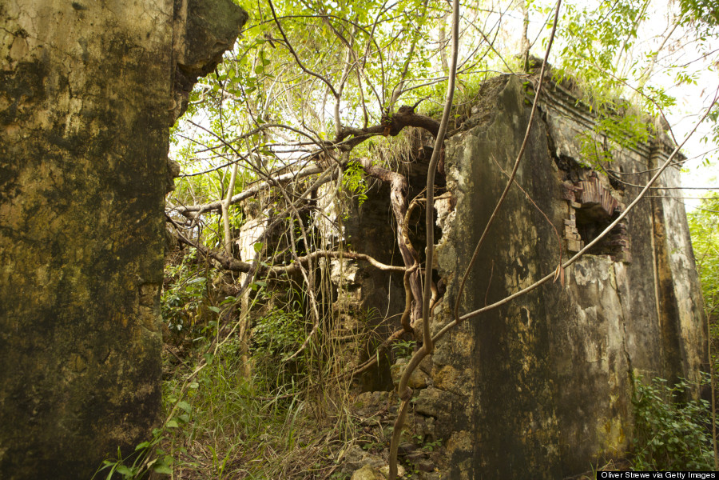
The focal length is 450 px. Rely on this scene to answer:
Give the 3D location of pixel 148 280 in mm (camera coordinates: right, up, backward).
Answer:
(-791, -151, -1674)

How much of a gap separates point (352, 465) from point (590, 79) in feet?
15.3

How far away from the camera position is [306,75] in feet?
14.0

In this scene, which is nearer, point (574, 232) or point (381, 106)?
point (381, 106)

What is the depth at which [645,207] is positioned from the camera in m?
5.85

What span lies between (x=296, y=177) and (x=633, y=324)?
4164 mm

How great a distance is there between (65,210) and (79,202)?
0.17ft

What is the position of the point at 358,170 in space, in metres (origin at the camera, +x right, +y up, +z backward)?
(-0.01, 0.73, -4.73)

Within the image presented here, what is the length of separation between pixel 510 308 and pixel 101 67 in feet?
9.91

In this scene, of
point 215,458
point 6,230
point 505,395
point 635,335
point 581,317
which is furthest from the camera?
point 635,335

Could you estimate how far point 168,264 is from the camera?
18.5ft

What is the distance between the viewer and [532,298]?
12.0 ft

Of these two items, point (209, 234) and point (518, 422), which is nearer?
point (518, 422)

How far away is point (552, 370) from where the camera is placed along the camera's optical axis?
150 inches

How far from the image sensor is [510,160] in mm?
3844

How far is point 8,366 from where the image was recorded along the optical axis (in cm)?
139

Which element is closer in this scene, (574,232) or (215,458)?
(215,458)

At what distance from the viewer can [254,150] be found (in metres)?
3.41

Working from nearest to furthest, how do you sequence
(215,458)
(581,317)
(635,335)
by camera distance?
(215,458), (581,317), (635,335)

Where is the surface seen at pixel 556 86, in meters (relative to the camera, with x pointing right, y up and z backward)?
(2.05, 1.60, -4.65)

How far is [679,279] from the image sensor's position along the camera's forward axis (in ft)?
19.6

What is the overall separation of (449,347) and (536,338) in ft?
3.07

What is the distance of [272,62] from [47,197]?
3437mm
